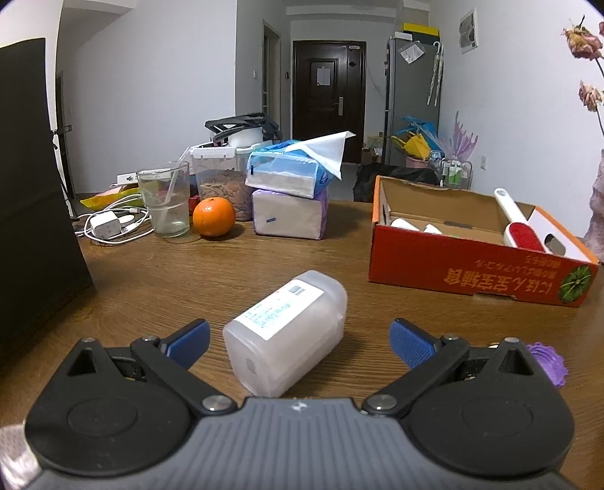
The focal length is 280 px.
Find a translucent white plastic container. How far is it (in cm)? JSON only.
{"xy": [286, 332], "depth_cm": 16.4}
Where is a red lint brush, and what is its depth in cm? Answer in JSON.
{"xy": [522, 234], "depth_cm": 31.1}
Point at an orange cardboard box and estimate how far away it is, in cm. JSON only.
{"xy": [475, 264], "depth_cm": 25.9}
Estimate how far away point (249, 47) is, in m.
2.323
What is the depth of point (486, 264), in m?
0.255
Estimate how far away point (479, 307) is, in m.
0.262
